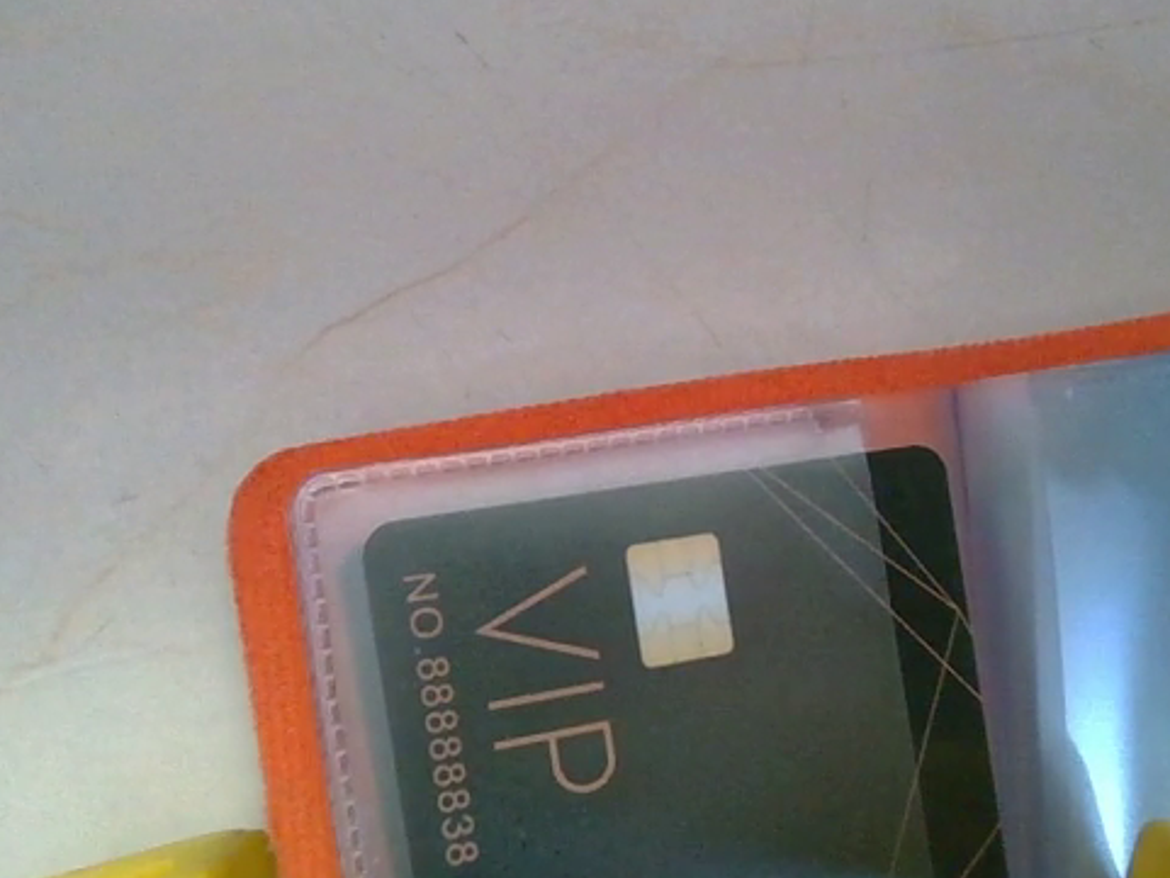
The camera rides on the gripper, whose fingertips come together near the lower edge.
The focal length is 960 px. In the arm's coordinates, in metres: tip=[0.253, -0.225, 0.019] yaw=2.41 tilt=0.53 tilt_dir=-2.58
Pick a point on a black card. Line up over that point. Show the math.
Black card: at (689, 740)
Going straight down, the gripper lands at: (703, 875)
Error right in the picture ≈ -0.002 m
Error up in the picture ≈ 0.014 m
Picture right, in the arm's axes = (cos(yaw), sin(yaw)) = (cos(2.41), sin(2.41)) = (-0.744, 0.668)
Picture up, in the arm's axes = (-sin(yaw), cos(yaw)) = (-0.668, -0.744)
Move = error right × picture right + error up × picture up = -0.002 × (-0.744, 0.668) + 0.014 × (-0.668, -0.744) = (-0.008, -0.012) m
New position = tip + move = (0.253, -0.225) + (-0.008, -0.012) = (0.245, -0.237) m
Length of the move = √((-0.008)² + (-0.012)²) = 0.014 m
Lined up before the move (within 0.02 m)? 0.014 < 0.02, so yes
